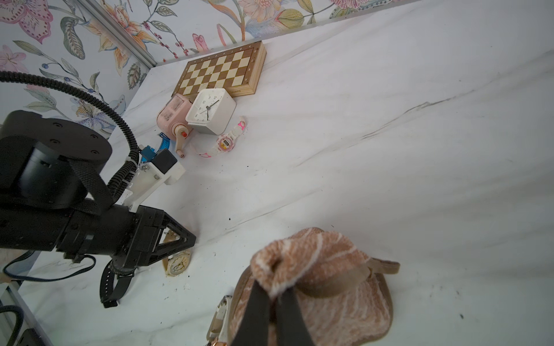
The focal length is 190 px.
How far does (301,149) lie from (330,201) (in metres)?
0.092

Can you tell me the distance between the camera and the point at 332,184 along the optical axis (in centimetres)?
27.2

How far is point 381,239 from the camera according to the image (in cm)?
22.3

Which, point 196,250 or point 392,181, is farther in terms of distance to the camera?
point 196,250

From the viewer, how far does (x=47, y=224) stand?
7.16 inches

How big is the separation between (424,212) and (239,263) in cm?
24.3

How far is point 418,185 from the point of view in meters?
0.230

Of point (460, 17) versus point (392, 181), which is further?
point (460, 17)

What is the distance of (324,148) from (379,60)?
0.566 feet

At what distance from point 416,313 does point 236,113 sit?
1.306ft

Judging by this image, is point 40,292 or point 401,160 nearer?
point 401,160

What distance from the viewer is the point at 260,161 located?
1.111ft

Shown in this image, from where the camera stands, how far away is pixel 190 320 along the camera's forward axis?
27.5 centimetres

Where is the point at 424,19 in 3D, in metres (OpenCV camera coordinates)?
(0.256, -0.225, 0.319)

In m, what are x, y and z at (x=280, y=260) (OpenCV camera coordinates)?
(0.004, 0.035, 0.078)

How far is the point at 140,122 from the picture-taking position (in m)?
0.579

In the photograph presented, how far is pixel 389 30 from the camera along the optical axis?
0.339m

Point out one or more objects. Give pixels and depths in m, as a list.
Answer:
- pink sharpener [172, 115]: 0.417 m
- white clock [211, 109]: 0.400 m
- brown striped cloth [314, 261]: 0.081 m
- pink-and-white watch [226, 143]: 0.370 m
